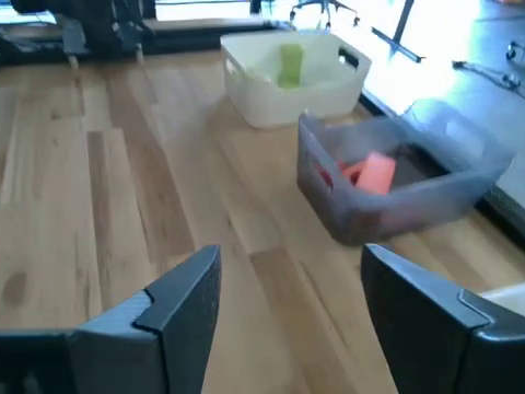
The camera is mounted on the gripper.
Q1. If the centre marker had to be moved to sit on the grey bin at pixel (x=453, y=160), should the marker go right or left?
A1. right

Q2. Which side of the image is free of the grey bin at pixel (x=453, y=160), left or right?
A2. left

